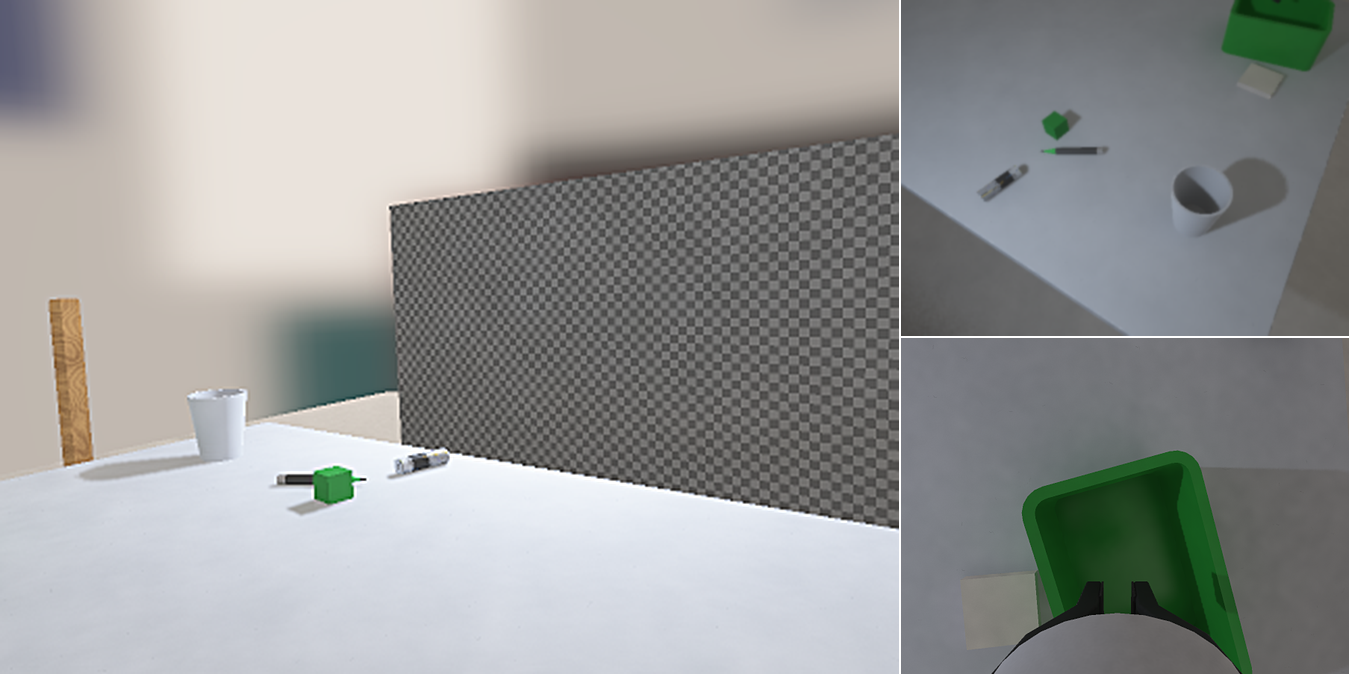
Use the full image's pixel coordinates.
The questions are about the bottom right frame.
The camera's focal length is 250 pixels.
Find the distance between the bin near 1138,544 and the camera. -> About 235 mm.
camera to pixel 1177,483 distance pls -> About 188 mm.
Checking: how far is the bin near 1138,544 from pixel 1177,483? -> About 77 mm.
Guess how far pixel 1071,533 is from the lens. -> About 227 mm.
